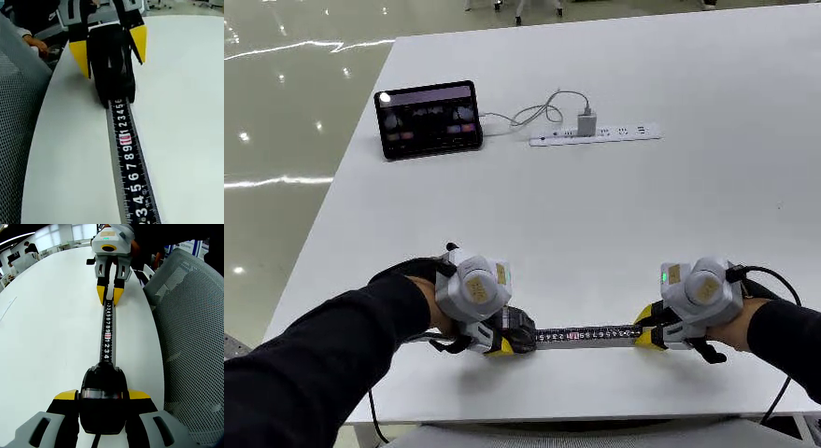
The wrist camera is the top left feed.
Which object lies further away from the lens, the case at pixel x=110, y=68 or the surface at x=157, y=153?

The case at pixel x=110, y=68 lies farther out.

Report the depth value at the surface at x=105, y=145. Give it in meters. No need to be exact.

Roughly 0.18 meters.

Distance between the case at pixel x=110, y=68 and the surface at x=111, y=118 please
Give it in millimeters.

55 millimeters

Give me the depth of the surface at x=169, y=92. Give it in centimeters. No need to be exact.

23 centimeters.

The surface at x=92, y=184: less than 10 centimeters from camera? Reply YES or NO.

NO

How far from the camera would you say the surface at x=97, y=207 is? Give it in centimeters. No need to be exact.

About 14 centimeters from the camera.

